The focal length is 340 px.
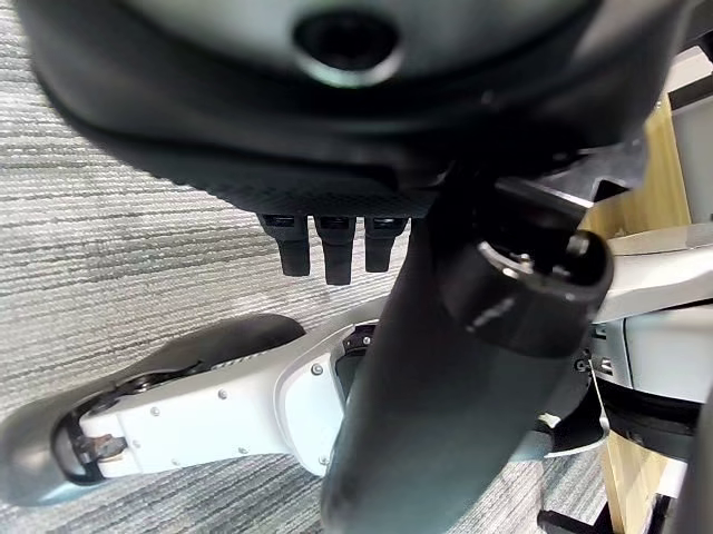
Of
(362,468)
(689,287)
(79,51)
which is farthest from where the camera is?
(689,287)

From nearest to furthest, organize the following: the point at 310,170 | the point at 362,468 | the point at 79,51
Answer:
the point at 79,51 → the point at 310,170 → the point at 362,468

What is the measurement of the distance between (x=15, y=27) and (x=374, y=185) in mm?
311

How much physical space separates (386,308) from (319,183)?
0.029m

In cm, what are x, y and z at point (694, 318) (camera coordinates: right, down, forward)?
(12.1, 1.5, 12.6)

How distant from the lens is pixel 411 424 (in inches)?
2.70

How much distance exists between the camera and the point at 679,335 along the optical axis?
0.426ft

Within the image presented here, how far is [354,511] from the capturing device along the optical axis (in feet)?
0.291

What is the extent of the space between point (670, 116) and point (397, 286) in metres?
0.649

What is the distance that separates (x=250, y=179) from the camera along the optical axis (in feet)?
0.209

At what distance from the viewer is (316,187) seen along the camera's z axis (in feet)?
0.225

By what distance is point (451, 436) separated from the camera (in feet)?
0.218

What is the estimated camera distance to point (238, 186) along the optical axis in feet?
0.221

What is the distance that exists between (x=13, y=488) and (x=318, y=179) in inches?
8.98

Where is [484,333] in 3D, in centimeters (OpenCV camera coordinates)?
(1.7, 0.8, 5.2)

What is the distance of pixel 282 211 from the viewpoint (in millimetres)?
85

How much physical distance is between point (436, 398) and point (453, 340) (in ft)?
0.046

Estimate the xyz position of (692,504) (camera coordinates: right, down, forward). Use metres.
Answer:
(0.073, 0.051, 0.075)

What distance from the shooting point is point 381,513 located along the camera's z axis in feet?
0.279

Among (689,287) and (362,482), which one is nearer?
(362,482)

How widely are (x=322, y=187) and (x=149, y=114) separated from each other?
31 millimetres

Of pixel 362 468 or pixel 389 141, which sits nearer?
pixel 389 141
